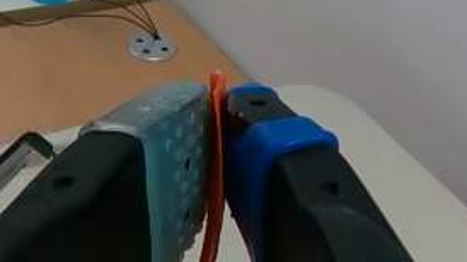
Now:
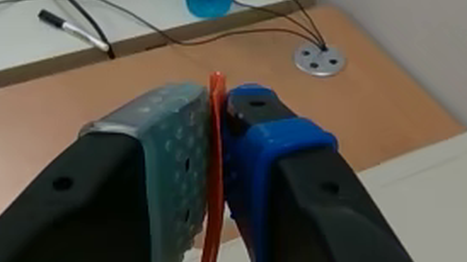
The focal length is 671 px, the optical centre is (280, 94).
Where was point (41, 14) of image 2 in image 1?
out of view
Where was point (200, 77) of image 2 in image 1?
[36, 56]
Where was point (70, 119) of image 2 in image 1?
out of view
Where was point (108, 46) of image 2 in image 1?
out of view
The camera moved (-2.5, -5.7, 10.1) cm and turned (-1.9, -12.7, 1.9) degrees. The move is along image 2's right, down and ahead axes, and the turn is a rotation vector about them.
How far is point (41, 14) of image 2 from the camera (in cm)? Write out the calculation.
Same point in image 1: out of view, so can't triangulate
Estimated depth ≈ 96.3 cm
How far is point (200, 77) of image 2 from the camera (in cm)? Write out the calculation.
Same point in image 1: (36, 56)
Lens distortion: small
Without the rotation = (36, 56) rotated by (1.9, 12.7, -1.9) degrees = (192, 41)
Disparity in y = 41 − 77 = -36 px
Pixels from centre = 41 − 94 = -53 px
Depth = (focal length × move down − pixels from centre × move ahead) / disparity = (671 × (-5.7) − (-53) × 10.1) / (-36) = (-3824.7 − (-535.3)) / (-36) = -3289.4 / (-36) = 91.4 cm
